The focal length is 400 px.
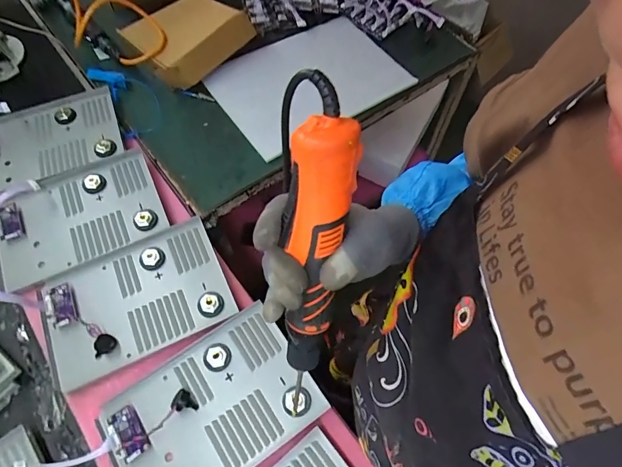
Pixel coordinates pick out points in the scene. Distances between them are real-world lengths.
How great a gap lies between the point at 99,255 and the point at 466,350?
57.6 cm

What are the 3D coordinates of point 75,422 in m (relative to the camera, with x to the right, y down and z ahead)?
(-0.316, 0.253, 0.540)

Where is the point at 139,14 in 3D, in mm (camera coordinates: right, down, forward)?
(-303, -387, 708)

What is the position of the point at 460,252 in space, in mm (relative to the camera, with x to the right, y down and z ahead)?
(100, 13, 268)

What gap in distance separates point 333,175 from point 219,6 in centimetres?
69.4

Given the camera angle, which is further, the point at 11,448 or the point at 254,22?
the point at 254,22

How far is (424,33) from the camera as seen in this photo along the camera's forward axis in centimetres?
100.6

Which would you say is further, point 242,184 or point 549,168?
point 242,184

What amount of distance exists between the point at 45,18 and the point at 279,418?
0.844 metres

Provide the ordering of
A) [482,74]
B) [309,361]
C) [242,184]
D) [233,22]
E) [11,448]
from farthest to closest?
1. [482,74]
2. [233,22]
3. [242,184]
4. [11,448]
5. [309,361]

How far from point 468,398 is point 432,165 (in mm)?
242

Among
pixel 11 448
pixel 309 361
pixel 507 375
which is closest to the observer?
pixel 507 375

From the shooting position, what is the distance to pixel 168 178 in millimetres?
716

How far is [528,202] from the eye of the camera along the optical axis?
224mm

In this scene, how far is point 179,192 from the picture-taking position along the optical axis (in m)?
0.714

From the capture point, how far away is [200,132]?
77.1 cm

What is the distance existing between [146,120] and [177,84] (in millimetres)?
95

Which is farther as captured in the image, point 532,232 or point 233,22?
point 233,22

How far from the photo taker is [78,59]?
76.6cm

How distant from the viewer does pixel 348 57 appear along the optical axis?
1016 millimetres

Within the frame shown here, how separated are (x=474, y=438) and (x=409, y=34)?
1.004 meters

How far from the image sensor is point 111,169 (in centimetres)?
69.1

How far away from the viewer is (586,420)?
175 millimetres
